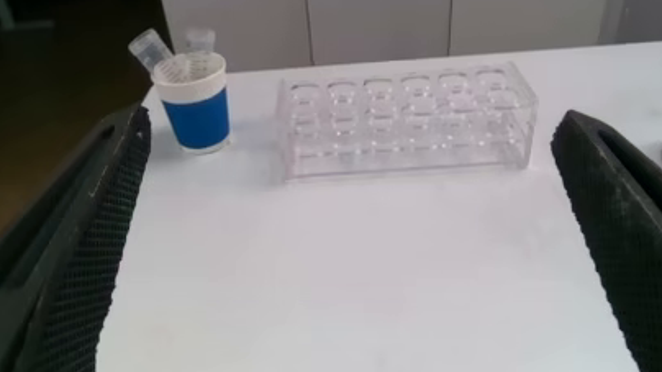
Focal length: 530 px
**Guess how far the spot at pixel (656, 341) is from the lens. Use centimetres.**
8.9 cm

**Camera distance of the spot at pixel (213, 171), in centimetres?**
54.7 cm

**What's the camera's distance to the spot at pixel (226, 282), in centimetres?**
42.7 cm

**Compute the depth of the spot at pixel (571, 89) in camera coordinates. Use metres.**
0.621 m

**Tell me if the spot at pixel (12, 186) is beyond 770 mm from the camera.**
yes

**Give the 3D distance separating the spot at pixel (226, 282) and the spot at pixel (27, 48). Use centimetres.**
303.1 cm

